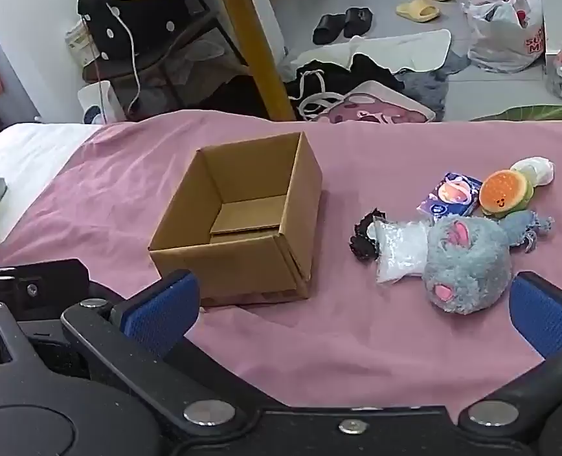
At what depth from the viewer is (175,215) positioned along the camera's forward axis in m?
0.56

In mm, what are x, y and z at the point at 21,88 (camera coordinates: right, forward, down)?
(-1209, 1910, -579)

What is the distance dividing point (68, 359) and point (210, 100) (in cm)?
166.5

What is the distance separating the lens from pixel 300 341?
0.46 meters

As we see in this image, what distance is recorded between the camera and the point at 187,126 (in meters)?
0.87

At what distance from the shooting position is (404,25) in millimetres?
1880

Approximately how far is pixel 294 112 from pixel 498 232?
1.17m

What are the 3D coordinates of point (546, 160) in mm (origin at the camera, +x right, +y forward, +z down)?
(300, 487, -71)

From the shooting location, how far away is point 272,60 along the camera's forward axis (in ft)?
4.20

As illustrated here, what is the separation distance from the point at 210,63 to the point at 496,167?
1.49m

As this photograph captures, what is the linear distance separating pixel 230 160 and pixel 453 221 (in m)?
0.31

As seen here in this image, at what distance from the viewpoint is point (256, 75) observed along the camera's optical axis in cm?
130.0

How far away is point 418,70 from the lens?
5.173ft

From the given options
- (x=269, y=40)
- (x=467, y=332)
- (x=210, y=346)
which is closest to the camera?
(x=467, y=332)

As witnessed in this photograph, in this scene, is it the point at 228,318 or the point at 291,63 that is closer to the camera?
the point at 228,318

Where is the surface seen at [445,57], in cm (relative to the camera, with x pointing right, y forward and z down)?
(58.2, 157.9, -60.8)

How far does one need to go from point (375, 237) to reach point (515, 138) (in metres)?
0.24

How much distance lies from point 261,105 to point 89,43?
0.70 metres

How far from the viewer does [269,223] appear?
0.62m

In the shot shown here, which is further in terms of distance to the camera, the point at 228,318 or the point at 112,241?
the point at 112,241

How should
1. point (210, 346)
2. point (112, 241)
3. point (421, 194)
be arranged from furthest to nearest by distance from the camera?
point (112, 241) > point (421, 194) > point (210, 346)

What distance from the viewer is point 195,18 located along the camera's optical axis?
1545 millimetres

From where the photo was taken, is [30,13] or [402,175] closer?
[402,175]
